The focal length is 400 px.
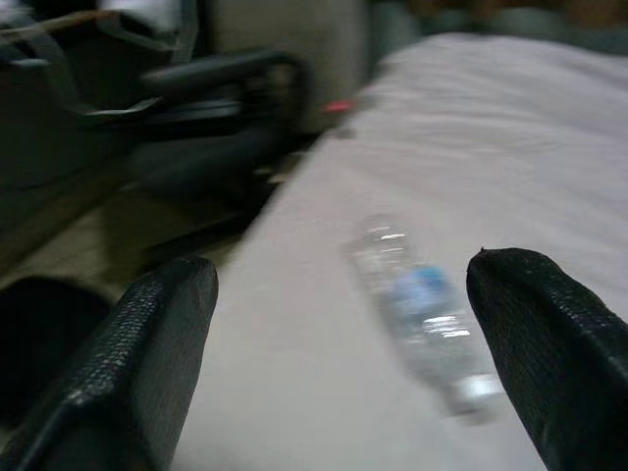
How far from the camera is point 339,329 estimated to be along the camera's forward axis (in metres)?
0.347

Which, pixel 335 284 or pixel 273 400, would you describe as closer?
pixel 273 400

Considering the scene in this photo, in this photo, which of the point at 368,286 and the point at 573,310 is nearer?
the point at 573,310

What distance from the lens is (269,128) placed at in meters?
0.793

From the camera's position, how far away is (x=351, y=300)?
1.209 feet

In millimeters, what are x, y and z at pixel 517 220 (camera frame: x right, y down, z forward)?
(224, -18, 443)

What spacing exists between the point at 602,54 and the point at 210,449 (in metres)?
0.999

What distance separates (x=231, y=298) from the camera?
15.32 inches

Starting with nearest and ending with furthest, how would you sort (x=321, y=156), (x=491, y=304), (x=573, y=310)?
(x=573, y=310), (x=491, y=304), (x=321, y=156)

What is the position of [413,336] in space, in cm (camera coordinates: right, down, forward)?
(7.7, 8.0, 31.6)

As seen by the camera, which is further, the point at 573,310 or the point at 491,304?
the point at 491,304

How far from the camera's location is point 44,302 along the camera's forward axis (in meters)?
0.893

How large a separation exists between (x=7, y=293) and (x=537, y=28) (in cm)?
132.4

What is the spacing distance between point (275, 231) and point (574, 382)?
0.411 m

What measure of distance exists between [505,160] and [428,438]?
1.305 feet

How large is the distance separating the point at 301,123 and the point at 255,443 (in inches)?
22.58

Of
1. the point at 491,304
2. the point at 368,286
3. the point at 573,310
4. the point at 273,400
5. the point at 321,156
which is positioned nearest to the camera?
the point at 573,310

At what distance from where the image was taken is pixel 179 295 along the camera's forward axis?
7.5 centimetres

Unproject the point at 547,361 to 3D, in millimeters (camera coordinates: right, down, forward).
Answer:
(40, 22, 69)

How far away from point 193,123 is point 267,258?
0.510 meters

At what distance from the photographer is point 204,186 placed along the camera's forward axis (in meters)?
0.792

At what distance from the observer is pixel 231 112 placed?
819mm

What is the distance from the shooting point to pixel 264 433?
0.291 m
